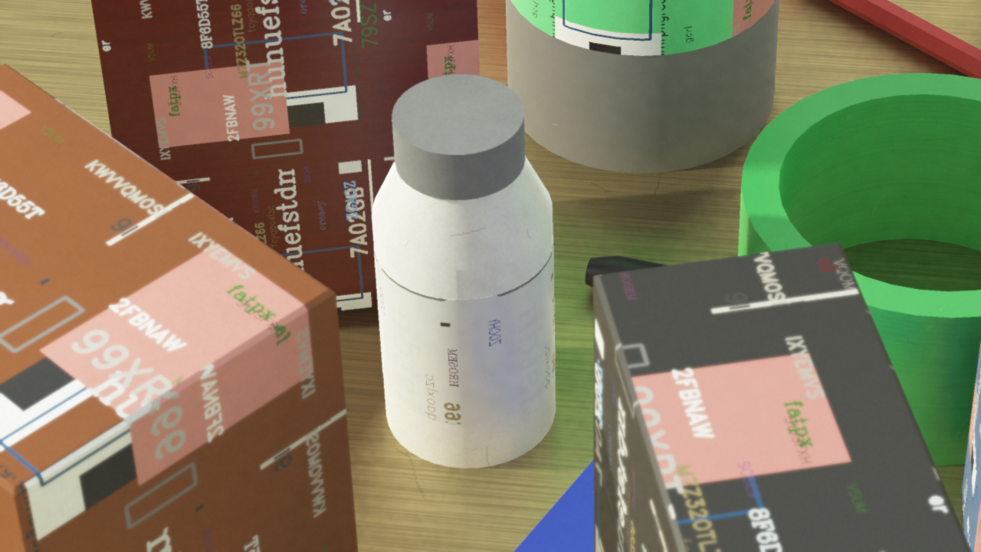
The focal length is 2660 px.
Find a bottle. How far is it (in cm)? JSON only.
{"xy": [464, 277], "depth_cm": 60.7}
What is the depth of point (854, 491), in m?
0.376
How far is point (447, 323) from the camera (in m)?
0.616
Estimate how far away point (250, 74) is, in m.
0.638
